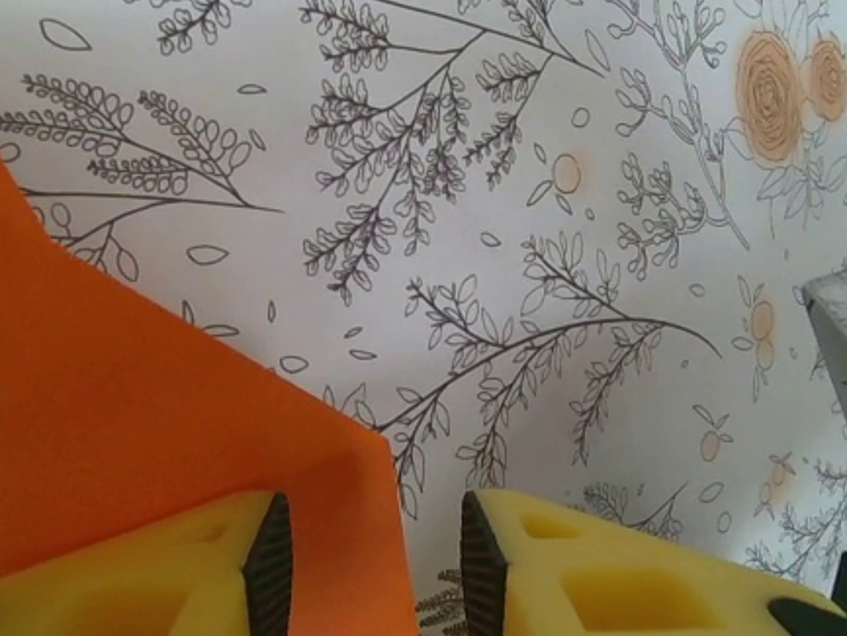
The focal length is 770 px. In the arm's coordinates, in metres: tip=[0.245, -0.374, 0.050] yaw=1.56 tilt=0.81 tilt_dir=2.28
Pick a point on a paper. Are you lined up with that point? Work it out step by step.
Paper: pixel (26, 363)
Where the gripper would land, going straight down: (340, 508)
Error right in the image ≈ -0.038 m
Error up in the image ≈ 0.022 m
Image right, in the arm's axes = (cos(yaw), sin(yaw)) = (cos(1.56), sin(1.56)) = (0.011, 1.000)
Image up, in the arm's axes = (-sin(yaw), cos(yaw)) = (-1.000, 0.011)
Move = error right × image right + error up × image up = -0.038 × (0.011, 1.000) + 0.022 × (-1.000, 0.011) = (-0.022, -0.038) m
Target = tip + move = (0.245, -0.374) + (-0.022, -0.038) = (0.223, -0.412) m
Distance to move = √((-0.022)² + (-0.038)²) = 0.044 m
Lined up (within 0.02 m)? 0.044 ≥ 0.02, so no
